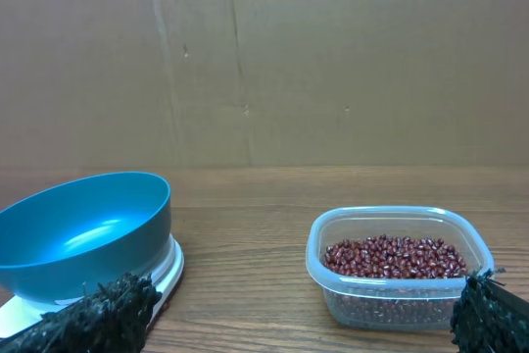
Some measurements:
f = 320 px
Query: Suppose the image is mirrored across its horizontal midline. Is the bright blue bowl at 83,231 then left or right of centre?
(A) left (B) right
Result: (A) left
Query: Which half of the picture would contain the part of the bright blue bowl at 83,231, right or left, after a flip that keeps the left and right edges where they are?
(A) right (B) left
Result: (B) left
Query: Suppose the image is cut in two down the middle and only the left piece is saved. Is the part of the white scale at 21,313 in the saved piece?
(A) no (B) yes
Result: (B) yes
